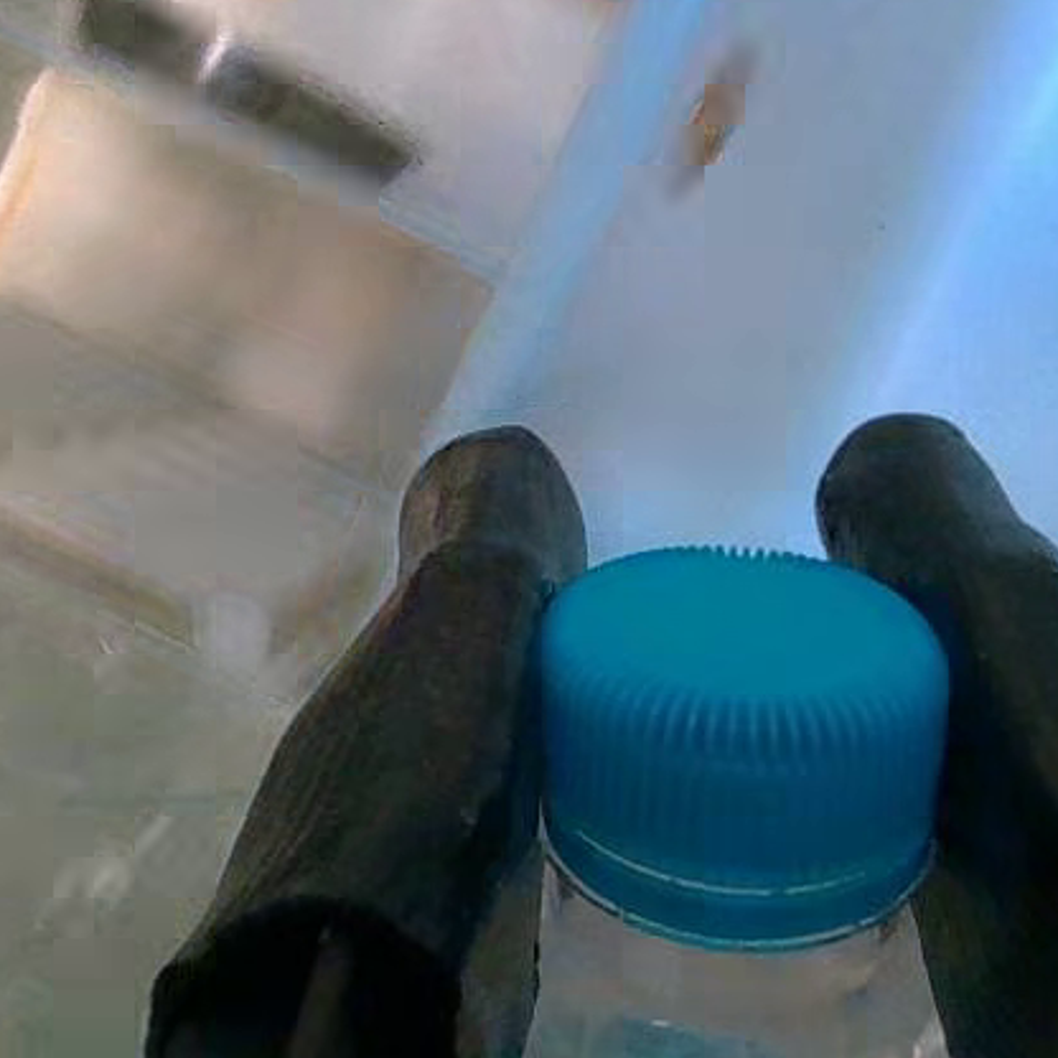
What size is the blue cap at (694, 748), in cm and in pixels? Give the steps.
Real span ≈ 2.6 cm
Endpoints: (548, 748), (942, 748)
Span in the image = 942 - 548 = 394 px
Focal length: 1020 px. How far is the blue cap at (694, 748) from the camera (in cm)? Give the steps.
Distance = focal length · real span / span in the image = 1020 · 2.6 / 394 = 6.7 cm
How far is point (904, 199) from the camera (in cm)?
15.3
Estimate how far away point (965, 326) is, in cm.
15.6
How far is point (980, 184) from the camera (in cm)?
15.6
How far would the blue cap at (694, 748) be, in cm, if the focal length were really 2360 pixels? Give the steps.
Distance = focal length · real span / span in the image = 2360 · 2.6 / 394 = 15.6 cm
